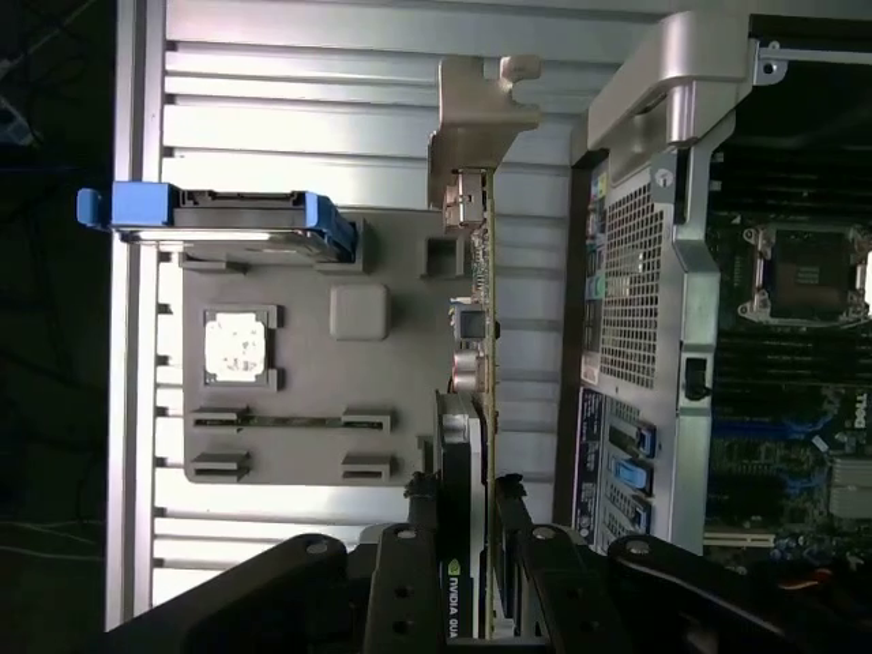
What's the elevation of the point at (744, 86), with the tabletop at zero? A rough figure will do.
6 inches
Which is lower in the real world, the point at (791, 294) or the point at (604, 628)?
the point at (791, 294)
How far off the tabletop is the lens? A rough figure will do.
16 inches
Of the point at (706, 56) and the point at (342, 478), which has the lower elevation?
the point at (342, 478)
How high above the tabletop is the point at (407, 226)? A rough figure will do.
0 inches
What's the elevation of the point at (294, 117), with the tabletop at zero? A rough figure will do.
0 inches
